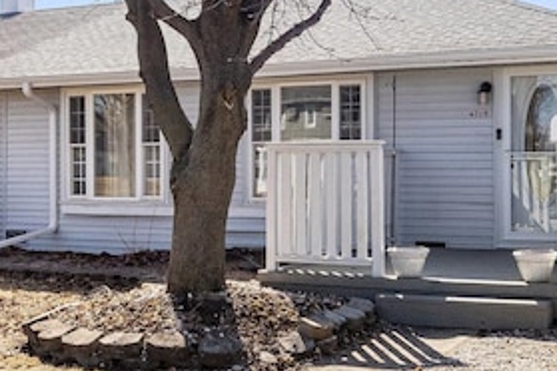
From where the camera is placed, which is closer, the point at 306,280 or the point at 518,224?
the point at 306,280

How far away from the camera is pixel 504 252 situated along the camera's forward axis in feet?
31.8

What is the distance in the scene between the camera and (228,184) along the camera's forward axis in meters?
7.10

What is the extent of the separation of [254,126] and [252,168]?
0.52 m

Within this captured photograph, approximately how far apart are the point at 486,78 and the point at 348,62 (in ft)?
5.15

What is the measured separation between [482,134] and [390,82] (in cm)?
126

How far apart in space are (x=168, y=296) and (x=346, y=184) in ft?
5.91

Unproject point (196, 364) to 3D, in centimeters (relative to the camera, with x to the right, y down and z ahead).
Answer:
(-52, 115, 607)

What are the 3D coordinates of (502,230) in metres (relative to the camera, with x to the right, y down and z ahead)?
(2.47, 0.50, 9.87)

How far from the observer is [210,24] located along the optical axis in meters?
6.96

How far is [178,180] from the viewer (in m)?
7.11

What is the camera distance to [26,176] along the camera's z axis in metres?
13.2

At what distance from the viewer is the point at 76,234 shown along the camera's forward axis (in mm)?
12834

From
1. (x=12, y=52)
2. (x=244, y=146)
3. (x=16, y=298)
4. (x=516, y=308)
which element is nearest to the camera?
(x=516, y=308)

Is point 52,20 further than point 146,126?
Yes

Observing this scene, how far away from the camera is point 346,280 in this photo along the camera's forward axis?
786 centimetres

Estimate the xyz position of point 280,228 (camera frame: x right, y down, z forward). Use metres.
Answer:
(0.03, 0.38, 8.22)

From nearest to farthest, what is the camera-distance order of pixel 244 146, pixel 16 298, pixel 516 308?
pixel 516 308
pixel 16 298
pixel 244 146

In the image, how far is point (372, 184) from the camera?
753 cm

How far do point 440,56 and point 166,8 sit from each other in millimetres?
3666

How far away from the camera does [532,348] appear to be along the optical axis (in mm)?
6391

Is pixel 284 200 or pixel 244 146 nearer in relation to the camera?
pixel 284 200

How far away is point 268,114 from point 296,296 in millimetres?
4219
